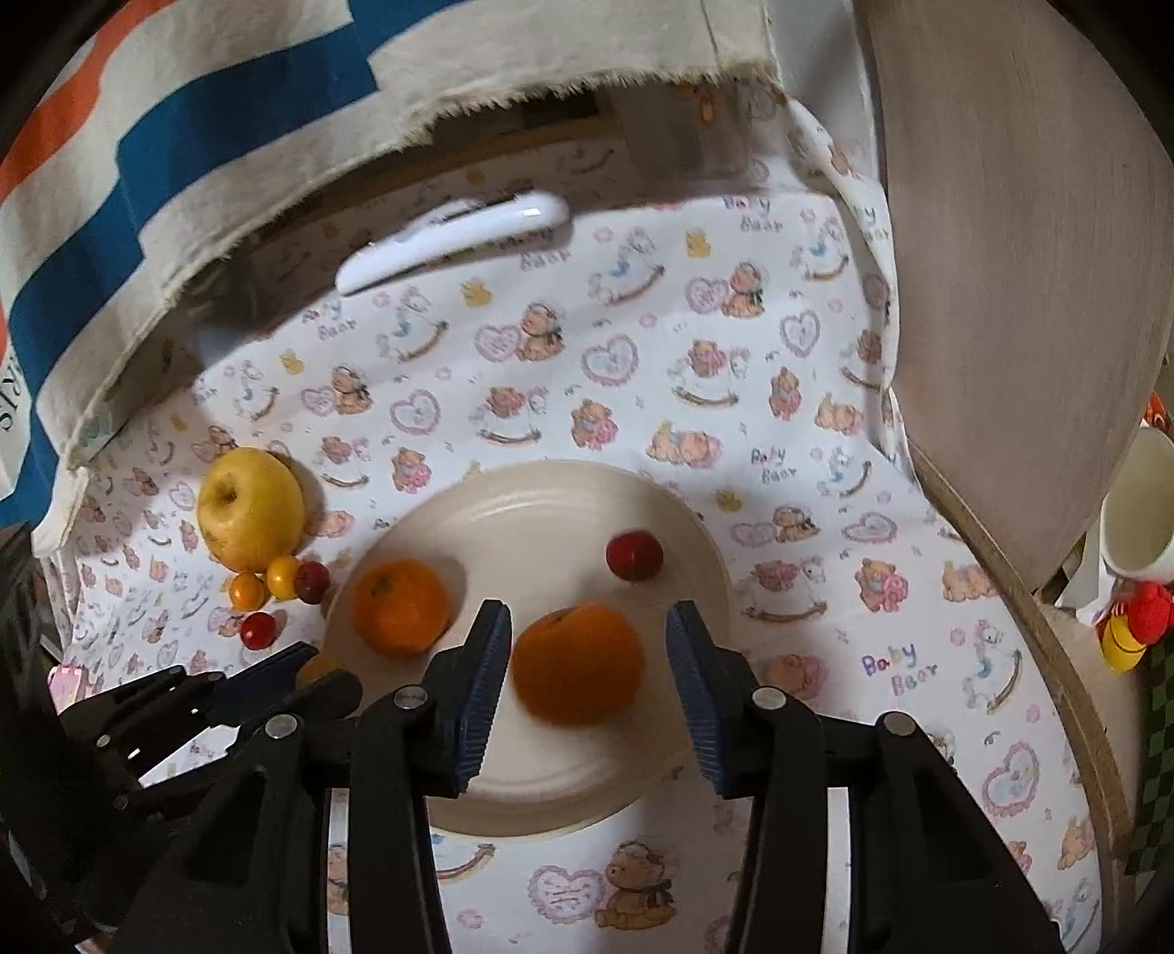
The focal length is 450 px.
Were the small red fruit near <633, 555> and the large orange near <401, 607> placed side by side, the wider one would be the large orange.
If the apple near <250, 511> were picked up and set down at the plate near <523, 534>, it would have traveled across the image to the right.
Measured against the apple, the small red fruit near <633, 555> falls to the right in the image.
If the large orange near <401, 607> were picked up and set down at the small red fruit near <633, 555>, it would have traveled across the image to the right.
